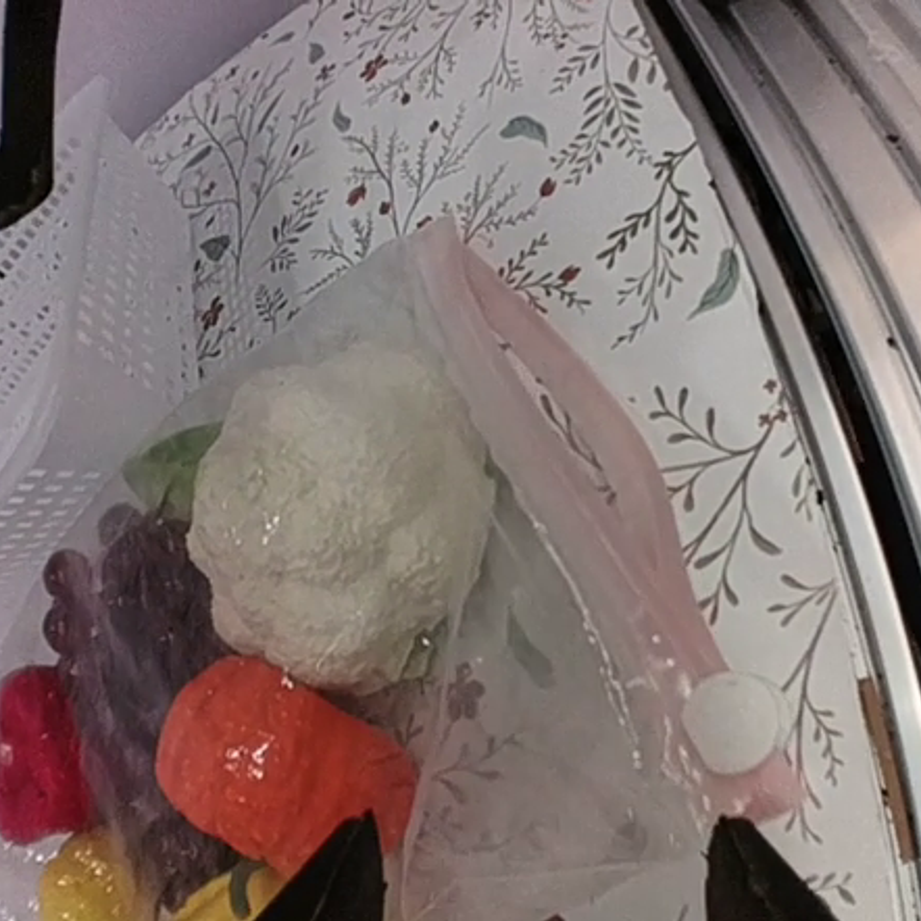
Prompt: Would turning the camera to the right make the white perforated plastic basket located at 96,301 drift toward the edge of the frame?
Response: yes

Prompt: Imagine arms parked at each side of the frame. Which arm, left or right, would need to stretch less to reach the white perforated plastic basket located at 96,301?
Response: left

